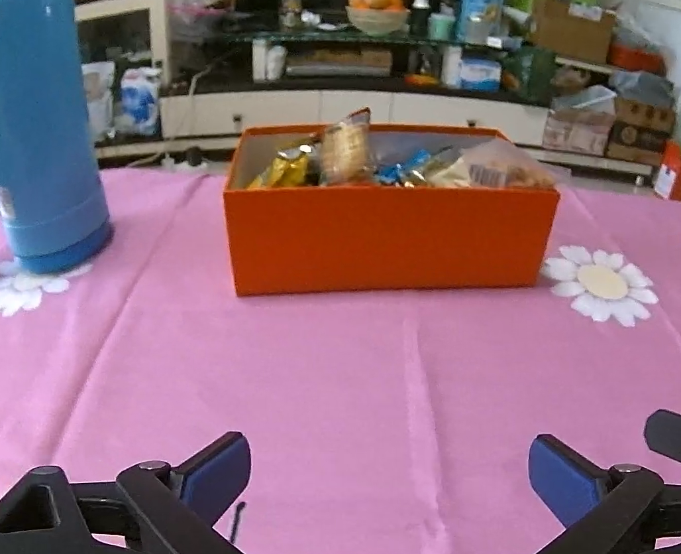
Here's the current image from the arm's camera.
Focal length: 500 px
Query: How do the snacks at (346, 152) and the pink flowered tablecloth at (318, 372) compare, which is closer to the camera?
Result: Looks like the pink flowered tablecloth.
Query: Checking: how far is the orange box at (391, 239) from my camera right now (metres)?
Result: It's 0.408 metres away.
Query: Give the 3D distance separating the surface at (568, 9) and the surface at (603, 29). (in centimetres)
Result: Roughly 15.6 centimetres in a straight line.
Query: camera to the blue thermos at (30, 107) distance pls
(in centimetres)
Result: 39.3 centimetres, roughly.
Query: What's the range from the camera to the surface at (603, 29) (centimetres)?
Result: It's 149.6 centimetres away.
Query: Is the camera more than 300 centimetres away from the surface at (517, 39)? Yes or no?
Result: No.
